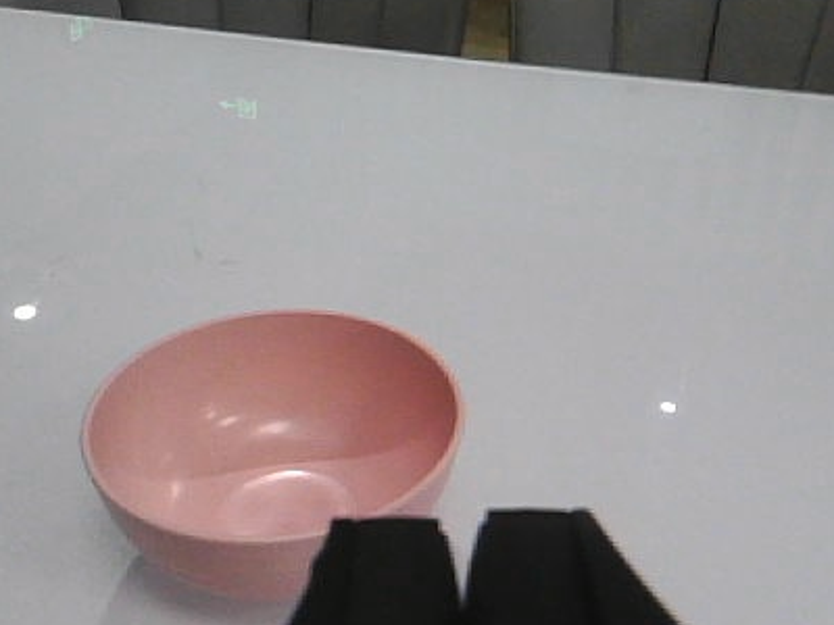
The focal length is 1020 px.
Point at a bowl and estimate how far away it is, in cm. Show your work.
Pixel: (251, 430)
Endpoints: (125, 531), (424, 346)
Size in pixels = sqrt((424 - 125)^2 + (531 - 346)^2) = 352 px
Actual size: about 13.2 cm
Distance from the camera = focal length * actual size / size in pixels = 1020 * 13.2 / 352 = 38.2 cm
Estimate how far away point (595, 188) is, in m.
0.67
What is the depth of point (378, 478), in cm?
40.9
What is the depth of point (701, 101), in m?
0.82
